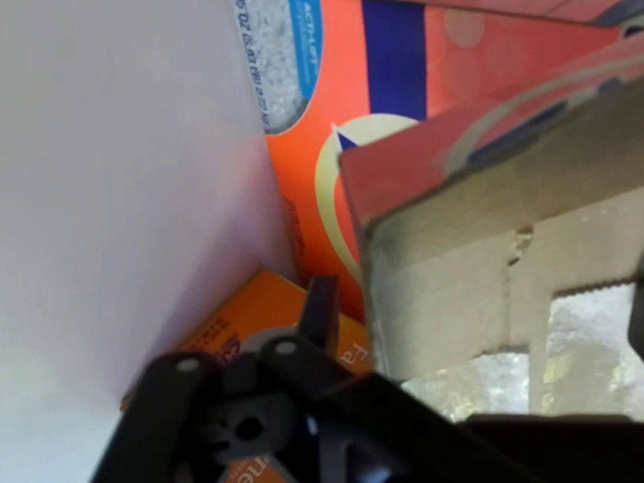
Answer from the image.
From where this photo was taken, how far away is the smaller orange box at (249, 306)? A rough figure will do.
roughly 0.31 m
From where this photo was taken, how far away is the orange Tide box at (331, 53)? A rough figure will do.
roughly 0.22 m
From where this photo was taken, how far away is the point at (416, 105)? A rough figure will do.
roughly 0.21 m
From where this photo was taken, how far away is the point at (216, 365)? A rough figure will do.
roughly 0.11 m
